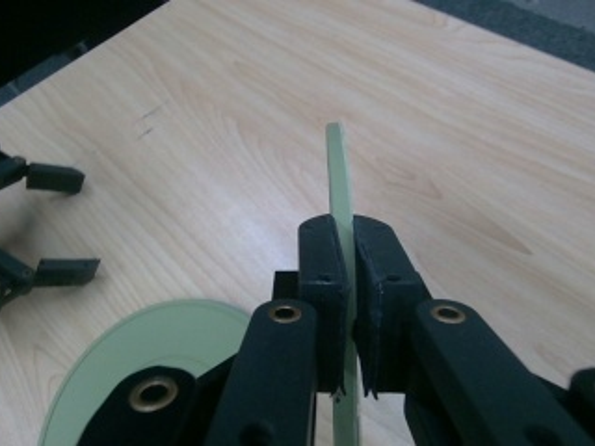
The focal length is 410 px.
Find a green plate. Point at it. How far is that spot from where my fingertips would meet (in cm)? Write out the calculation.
Where the fingertips would meet: at (338, 246), depth ≈ 11.2 cm
Green plate: at (183, 333), depth ≈ 26.1 cm
Ahead = object depth - fingertip depth = 26.1 - 11.2 = 14.9 cm
Right of the fingertips ≈ -8.8 cm
Down from the fingertips ≈ 6.5 cm
Total distance = √(ahead² + right² + down²) = √(14.9² + (-8.8)² + 6.5²) = 18.5 cm
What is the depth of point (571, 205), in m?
0.286
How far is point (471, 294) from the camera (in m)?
0.263
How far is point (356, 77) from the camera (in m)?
0.381
